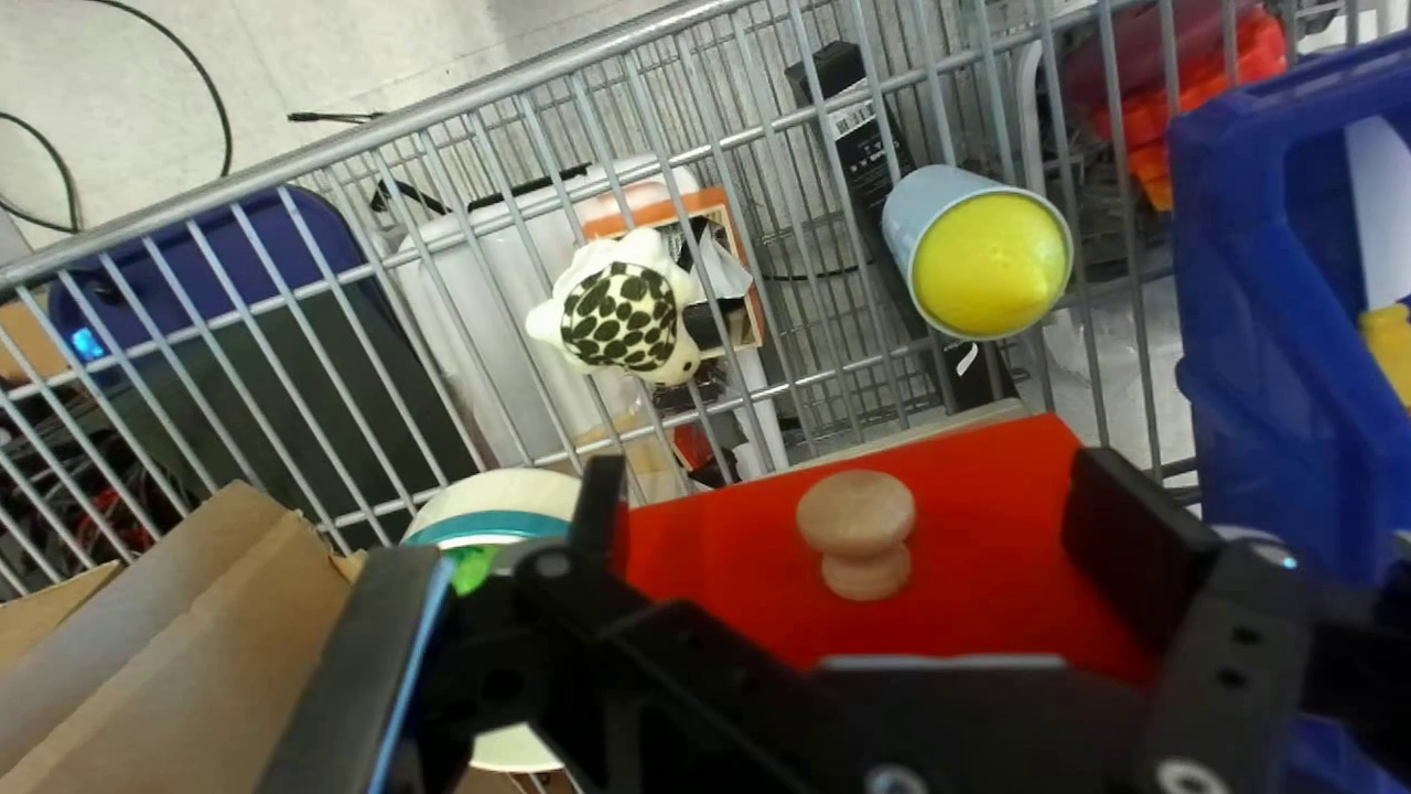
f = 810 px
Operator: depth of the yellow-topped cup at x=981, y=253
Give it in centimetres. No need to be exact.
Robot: 24 cm
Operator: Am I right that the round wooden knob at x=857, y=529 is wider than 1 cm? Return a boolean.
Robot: True
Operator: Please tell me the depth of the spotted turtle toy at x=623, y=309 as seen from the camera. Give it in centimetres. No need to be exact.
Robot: 29 cm
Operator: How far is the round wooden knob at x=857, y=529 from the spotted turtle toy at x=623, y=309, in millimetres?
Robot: 156 mm
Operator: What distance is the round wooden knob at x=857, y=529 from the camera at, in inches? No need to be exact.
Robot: 6 in
